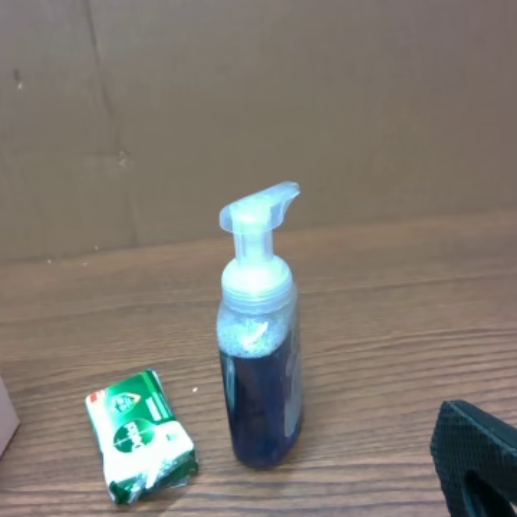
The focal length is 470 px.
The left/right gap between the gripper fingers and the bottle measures 2.9 centimetres right.
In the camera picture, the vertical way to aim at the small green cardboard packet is down.
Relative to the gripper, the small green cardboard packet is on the left.
